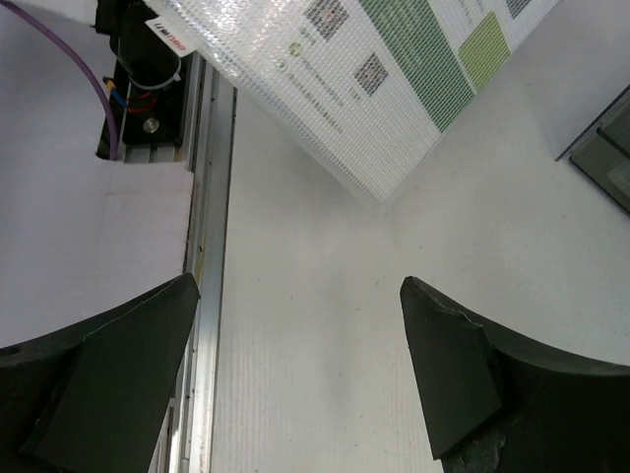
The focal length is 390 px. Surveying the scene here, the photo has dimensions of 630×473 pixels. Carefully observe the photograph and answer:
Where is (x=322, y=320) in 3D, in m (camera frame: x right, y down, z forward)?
(0.007, 0.076, 0.373)

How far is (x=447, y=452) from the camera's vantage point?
0.329 feet

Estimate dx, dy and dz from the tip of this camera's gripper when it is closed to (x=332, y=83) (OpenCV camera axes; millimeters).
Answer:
(16, -110, 77)

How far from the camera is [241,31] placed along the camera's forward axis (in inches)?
7.93

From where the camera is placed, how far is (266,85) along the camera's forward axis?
213 millimetres

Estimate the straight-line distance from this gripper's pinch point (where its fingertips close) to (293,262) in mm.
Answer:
245

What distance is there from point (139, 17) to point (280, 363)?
36.0cm

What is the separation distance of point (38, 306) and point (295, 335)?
0.882 feet

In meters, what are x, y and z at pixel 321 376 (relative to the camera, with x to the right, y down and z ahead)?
(0.006, 0.124, 0.356)

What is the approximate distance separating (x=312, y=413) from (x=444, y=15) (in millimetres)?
326

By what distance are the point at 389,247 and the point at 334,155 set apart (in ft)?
0.571

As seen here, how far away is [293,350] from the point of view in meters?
0.365

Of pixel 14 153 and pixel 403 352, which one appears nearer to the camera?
pixel 403 352

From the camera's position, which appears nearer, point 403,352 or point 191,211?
point 403,352

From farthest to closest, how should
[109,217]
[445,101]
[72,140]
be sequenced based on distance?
[72,140] → [109,217] → [445,101]

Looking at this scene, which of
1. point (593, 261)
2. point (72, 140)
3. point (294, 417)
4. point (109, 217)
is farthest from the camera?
point (72, 140)

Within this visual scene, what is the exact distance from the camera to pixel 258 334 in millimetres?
372

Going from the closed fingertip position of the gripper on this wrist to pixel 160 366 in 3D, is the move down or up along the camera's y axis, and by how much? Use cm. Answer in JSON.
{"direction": "down", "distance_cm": 2.1}

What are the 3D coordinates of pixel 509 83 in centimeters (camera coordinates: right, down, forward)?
(22.8, -18.6, 44.8)

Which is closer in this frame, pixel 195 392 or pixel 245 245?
pixel 195 392

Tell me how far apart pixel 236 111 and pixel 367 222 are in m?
0.209

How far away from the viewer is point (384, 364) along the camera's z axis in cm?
35.6

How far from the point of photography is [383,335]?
1.196 ft

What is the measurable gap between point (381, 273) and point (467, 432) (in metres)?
0.298

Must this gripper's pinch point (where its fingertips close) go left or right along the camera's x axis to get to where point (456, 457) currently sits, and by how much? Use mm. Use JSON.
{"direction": "right", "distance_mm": 41}

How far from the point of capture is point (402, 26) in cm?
23.1

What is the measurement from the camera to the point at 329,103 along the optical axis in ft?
0.755
